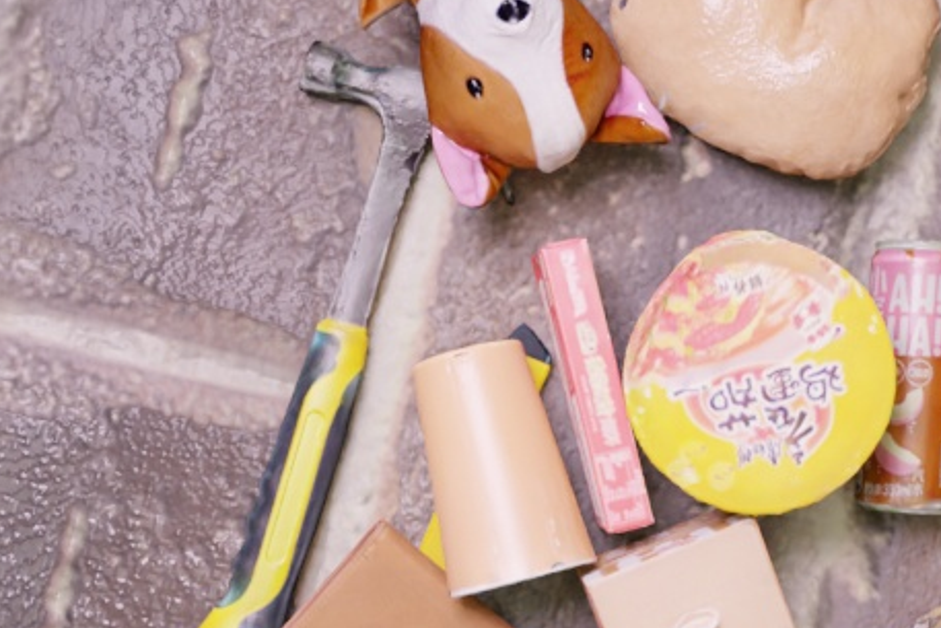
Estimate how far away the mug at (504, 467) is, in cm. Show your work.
Edges: (460, 347), (523, 582)
True size parallel to the image plane ≈ 12.6 cm
Size in pixels = √((523 − 460)² + (582 − 347)²) = 243 px
Focal length ≈ 1890 px
Depth = focal length × true size ÷ size in pixels = 1890 × 12.6 ÷ 243 = 98.0 cm
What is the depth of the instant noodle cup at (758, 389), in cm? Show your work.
Edges: (754, 229), (754, 516)
True size parallel to the image plane ≈ 15.1 cm
Size in pixels = 516 − 229 = 287 px
Depth = focal length × true size ÷ size in pixels = 1890 × 15.1 ÷ 287 = 99.4 cm
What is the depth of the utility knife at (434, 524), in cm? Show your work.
Edges: (540, 335), (436, 563)
True size parallel to the image plane ≈ 13.6 cm
Size in pixels = √((540 − 436)² + (563 − 335)²) = 251 px
Depth = focal length × true size ÷ size in pixels = 1890 × 13.6 ÷ 251 = 102.4 cm
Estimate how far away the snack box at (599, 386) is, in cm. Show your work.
Edges: (557, 241), (629, 534)
True size parallel to the image plane ≈ 16.0 cm
Size in pixels = √((629 − 557)² + (534 − 241)²) = 302 px
Depth = focal length × true size ÷ size in pixels = 1890 × 16.0 ÷ 302 = 100.1 cm
